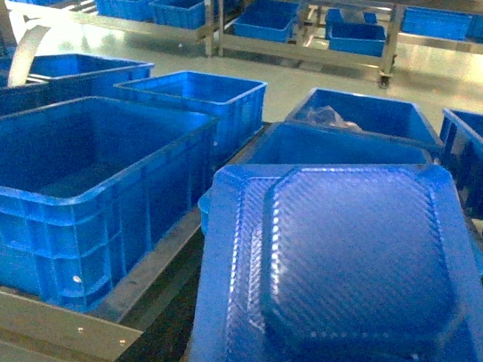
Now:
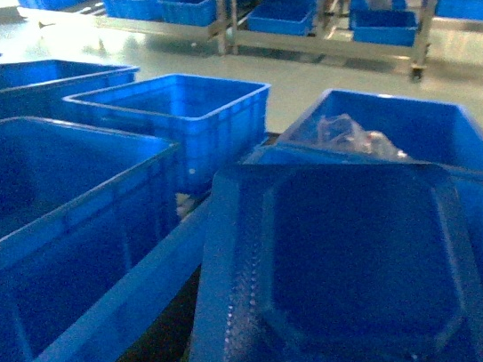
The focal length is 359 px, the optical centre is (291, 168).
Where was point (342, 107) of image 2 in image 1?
[325, 102]
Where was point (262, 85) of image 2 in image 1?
[261, 83]
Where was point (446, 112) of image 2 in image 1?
[404, 108]
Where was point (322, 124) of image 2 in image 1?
[310, 114]
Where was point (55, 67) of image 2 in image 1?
[76, 60]
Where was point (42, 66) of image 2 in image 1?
[67, 59]
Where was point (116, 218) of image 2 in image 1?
[186, 161]
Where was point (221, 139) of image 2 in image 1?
[235, 121]
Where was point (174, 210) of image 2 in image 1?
[211, 166]
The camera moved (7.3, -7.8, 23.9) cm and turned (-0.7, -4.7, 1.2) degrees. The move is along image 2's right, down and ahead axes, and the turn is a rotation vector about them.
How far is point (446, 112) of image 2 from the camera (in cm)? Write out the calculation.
In image 1: (404, 108)
Lens distortion: small
Without the rotation = (404, 108) rotated by (0.7, 4.7, -1.2) degrees = (436, 99)
Parallax in y = 99 - 112 = -13 px
Pixels from centre = 99 - 168 = -69 px
Depth = (focal length × move down - pixels from centre × move ahead) / parallax = (359 × (-7.8) - (-69) × 23.9) / (-13) = (-2800.2 - (-1649.1)) / (-13) = -1151.1 / (-13) = 88.5 cm
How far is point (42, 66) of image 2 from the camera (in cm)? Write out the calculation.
In image 1: (67, 59)
Lens distortion: small
Without the rotation = (67, 59) rotated by (0.7, 4.7, -1.2) degrees = (103, 64)
Parallax in x = 103 - 42 = 61 px
Pixels from centre = 103 - 291 = -188 px
Depth = (focal length × move right - pixels from centre × move ahead) / parallax = (359 × 7.3 - (-188) × 23.9) / 61 = (2620.7 - (-4493.2)) / 61 = 7113.9 / 61 = 116.6 cm
